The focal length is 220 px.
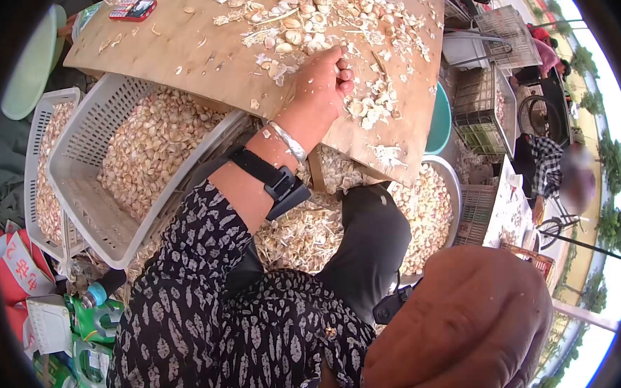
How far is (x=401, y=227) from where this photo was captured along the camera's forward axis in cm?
36.6

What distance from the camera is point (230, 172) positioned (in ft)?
0.737

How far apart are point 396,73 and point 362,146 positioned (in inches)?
7.62

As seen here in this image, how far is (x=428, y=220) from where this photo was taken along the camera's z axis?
81.7 cm

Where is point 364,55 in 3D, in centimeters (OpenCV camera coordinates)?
(10.6, -27.7, 35.3)

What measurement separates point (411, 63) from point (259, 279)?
55.3 centimetres

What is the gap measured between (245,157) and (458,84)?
154.3 centimetres

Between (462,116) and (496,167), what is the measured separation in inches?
18.45

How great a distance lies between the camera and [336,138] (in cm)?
35.2

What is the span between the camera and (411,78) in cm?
39.4

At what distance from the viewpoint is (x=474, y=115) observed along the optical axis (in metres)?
0.848

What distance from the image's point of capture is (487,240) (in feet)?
2.322

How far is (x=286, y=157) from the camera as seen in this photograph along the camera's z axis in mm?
234

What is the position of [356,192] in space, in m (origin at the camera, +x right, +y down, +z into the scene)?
(0.113, -0.005, 0.521)

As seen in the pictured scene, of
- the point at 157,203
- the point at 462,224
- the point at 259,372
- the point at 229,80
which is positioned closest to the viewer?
the point at 259,372

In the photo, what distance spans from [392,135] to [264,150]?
10.77 inches

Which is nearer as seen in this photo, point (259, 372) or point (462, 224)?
point (259, 372)

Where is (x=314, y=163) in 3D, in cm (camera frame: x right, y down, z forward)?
(0.9, -7.2, 51.3)

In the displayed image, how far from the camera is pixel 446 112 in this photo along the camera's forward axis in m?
0.770

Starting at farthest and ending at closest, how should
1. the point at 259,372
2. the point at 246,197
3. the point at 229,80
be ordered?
the point at 229,80, the point at 246,197, the point at 259,372

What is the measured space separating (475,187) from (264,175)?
1223mm
